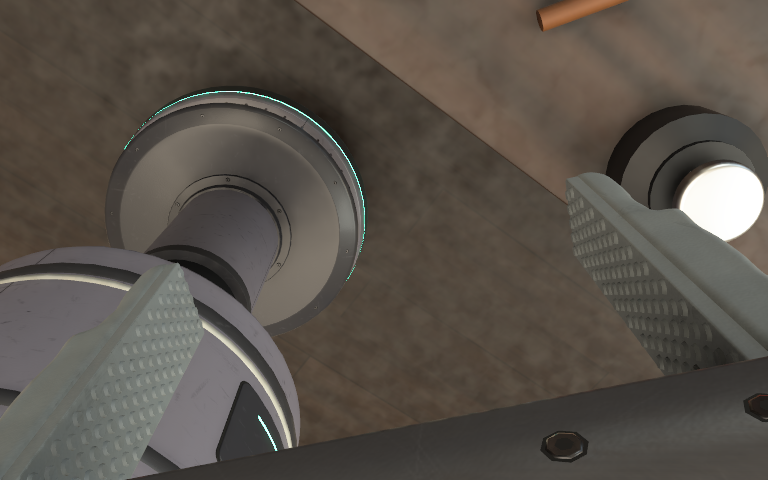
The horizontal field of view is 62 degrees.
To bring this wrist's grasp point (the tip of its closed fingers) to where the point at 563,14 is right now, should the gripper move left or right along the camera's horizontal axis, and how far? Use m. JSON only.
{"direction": "right", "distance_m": 0.128}

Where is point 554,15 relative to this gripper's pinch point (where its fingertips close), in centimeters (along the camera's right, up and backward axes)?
(12.2, 16.4, -26.8)

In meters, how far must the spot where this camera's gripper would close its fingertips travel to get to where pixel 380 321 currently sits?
1.227

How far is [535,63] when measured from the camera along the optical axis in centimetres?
48.1

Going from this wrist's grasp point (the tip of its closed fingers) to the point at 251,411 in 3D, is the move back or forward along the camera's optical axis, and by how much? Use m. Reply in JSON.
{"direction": "forward", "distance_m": 0.287}

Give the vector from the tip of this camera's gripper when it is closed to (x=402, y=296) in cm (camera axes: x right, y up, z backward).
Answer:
(4.2, -11.5, -119.3)

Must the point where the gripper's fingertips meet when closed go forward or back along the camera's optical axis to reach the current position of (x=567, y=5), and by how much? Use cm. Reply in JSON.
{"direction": "forward", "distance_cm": 26.7}

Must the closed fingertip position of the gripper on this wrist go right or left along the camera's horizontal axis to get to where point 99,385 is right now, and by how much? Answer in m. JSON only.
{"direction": "left", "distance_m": 0.056}

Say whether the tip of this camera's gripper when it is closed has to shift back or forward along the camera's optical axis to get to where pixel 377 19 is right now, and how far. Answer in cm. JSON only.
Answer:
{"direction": "forward", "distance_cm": 28.4}

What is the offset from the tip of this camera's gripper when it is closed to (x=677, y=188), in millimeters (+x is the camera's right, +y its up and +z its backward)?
(205, 41, -259)

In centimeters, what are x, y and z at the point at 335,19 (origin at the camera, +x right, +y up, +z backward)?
(-3.5, 16.1, -47.0)

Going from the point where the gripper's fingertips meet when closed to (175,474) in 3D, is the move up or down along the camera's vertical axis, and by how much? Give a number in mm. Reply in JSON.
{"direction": "down", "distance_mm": 22}

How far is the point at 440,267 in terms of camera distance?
4.439 feet

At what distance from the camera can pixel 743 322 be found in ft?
0.316

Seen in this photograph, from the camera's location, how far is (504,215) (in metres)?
1.310

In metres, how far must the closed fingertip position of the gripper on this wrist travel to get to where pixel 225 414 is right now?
0.302

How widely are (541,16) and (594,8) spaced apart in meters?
0.037

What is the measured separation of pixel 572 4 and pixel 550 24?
0.019 metres

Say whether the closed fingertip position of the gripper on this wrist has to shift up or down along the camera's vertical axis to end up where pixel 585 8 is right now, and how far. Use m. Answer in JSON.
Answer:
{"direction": "up", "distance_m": 0.168}
